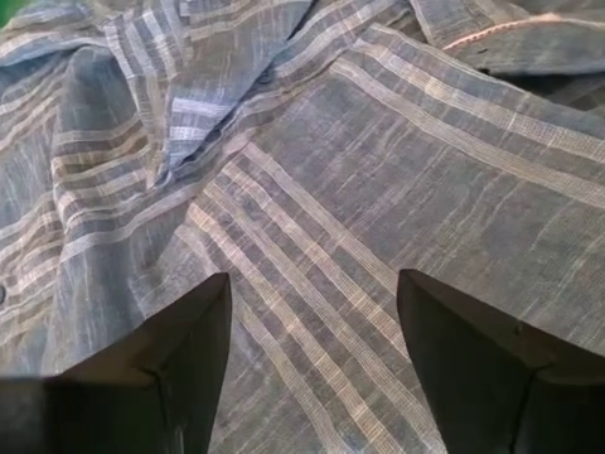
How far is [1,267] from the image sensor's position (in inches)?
11.46

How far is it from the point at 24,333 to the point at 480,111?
0.304 metres

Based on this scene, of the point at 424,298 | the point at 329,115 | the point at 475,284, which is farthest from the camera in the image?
the point at 329,115

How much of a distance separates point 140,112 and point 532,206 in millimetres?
256

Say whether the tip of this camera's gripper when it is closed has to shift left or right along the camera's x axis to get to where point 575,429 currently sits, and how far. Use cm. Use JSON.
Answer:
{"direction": "right", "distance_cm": 3.1}

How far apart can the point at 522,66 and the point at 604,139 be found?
4.5 centimetres

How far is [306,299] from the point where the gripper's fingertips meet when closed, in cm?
9.3

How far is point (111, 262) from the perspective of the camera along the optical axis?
0.243 m

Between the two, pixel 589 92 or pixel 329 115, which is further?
pixel 329 115

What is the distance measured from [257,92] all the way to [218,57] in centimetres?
3.5

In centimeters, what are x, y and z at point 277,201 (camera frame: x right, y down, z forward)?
(-1.4, -1.4, 22.6)

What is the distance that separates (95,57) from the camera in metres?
0.303

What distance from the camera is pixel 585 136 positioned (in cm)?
16.0

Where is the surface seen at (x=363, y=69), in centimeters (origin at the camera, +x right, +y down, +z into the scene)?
(3.4, -8.9, 23.4)

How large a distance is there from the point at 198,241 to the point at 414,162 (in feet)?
0.410

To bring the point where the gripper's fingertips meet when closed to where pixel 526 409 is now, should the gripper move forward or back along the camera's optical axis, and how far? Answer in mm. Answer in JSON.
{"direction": "back", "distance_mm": 48}

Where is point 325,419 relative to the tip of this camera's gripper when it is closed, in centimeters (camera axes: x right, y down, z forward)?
(0.6, 6.2, 6.2)

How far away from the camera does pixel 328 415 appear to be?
0.172 meters

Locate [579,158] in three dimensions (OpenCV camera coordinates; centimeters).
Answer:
(10.4, -2.6, 16.0)

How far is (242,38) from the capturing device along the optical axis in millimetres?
261

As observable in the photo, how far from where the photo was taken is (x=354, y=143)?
22.2cm

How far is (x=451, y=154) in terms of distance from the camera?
0.631ft

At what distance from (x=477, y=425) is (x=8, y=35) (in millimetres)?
443

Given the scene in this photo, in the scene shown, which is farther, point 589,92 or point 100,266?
point 100,266

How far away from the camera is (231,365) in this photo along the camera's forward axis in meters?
0.203

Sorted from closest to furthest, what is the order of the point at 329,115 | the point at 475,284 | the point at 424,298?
the point at 424,298 → the point at 475,284 → the point at 329,115
